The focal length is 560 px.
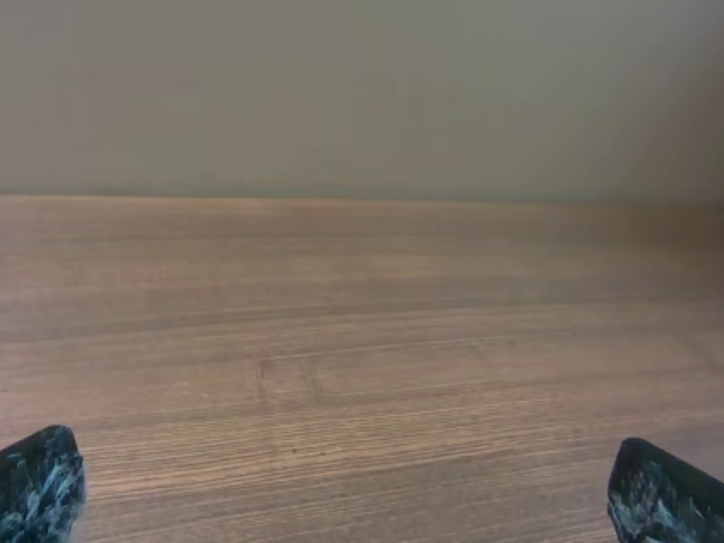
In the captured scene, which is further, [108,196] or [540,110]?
[540,110]

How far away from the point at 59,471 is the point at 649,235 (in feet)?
2.415

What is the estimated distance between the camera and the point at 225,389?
35.5 cm

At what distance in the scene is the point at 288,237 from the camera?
551mm

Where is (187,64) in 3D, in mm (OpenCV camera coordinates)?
(-173, -205, 542)

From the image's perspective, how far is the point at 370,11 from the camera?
1.855 feet

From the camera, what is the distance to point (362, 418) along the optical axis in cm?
35.0

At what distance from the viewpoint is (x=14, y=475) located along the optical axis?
7.6cm

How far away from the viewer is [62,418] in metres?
0.315

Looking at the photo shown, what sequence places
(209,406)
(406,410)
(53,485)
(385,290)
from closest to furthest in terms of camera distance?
(53,485) → (209,406) → (406,410) → (385,290)

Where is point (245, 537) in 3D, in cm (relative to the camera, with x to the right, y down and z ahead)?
(-5.7, 12.9, 27.0)

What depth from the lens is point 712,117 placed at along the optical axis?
2.507 feet

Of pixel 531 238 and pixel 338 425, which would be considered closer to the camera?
pixel 338 425

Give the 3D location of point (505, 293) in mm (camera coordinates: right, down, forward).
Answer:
(132, 20, 514)

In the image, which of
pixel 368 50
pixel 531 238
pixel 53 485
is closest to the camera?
pixel 53 485

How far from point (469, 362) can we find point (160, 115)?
39.4 cm

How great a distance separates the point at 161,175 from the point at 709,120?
725 mm

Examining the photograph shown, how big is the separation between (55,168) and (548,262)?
519mm

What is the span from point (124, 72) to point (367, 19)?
24.9 centimetres

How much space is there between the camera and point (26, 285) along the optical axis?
0.420 m

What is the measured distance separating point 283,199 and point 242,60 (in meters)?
0.154

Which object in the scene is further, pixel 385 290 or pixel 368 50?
pixel 368 50

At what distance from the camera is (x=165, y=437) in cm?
31.5
